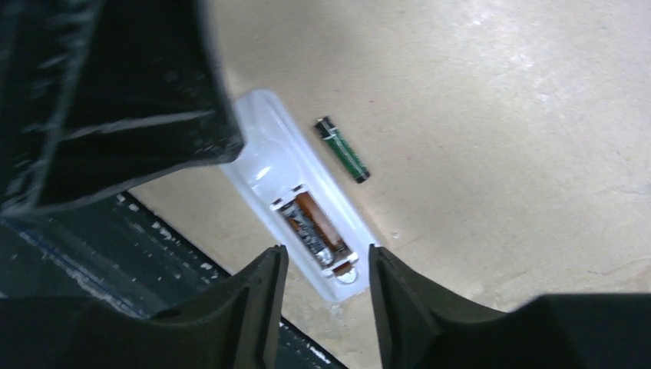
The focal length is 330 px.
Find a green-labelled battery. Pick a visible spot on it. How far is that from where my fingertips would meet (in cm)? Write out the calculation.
Where the fingertips would meet: at (327, 248), depth ≈ 14.8 cm
Green-labelled battery: at (324, 126), depth ≈ 19.1 cm
Ahead = object depth − fingertip depth = 19.1 − 14.8 = 4.3 cm
Right of the fingertips ≈ -0.2 cm
Down from the fingertips ≈ -6.2 cm
Distance = √(ahead² + right² + down²) = √(4.3² + (-0.2)² + (-6.2)²) = 7.5 cm
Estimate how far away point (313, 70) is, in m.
0.183
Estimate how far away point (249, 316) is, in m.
0.076
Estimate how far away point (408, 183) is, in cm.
20.2
